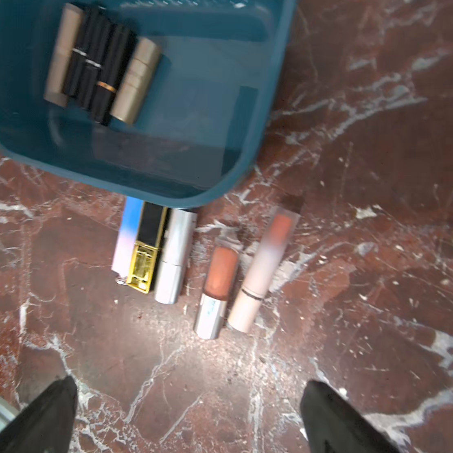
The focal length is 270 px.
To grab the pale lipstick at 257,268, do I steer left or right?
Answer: Right.
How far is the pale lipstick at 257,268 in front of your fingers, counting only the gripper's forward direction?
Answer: 10.9 centimetres.
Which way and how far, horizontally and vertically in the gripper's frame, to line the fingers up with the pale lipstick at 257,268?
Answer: Right by 5.1 centimetres, then down by 2.3 centimetres.
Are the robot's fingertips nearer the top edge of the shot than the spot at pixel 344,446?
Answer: Yes.
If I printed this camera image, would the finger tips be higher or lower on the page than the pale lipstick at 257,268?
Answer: Lower.
